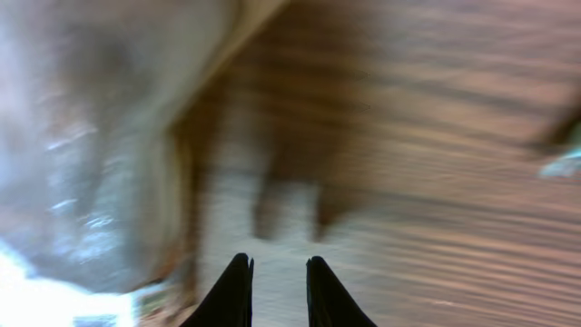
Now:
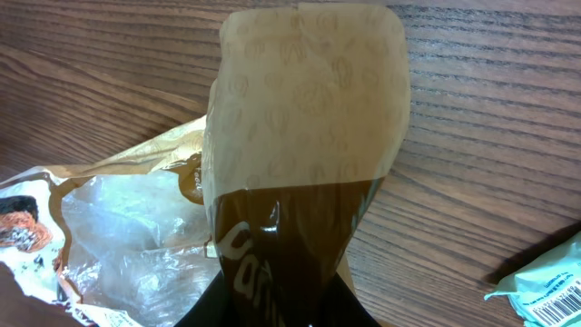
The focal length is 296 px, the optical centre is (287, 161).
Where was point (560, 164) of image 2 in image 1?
out of view
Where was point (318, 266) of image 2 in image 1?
on the gripper
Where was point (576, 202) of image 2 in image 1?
out of view
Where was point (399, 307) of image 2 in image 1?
[380, 232]
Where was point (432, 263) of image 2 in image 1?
[430, 131]
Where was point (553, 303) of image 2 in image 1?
out of view
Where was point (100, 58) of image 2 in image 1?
out of view
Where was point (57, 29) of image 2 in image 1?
out of view
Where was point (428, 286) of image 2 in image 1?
[426, 180]
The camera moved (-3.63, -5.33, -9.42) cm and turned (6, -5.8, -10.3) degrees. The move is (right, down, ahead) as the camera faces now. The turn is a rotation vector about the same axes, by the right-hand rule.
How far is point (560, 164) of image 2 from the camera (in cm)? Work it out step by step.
Match in image 1: out of view, so can't triangulate
Estimated depth ≈ 14.7 cm
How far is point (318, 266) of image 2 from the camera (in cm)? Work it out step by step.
Match in image 1: it moves with the camera, so can't triangulate
Estimated depth ≈ 7.2 cm
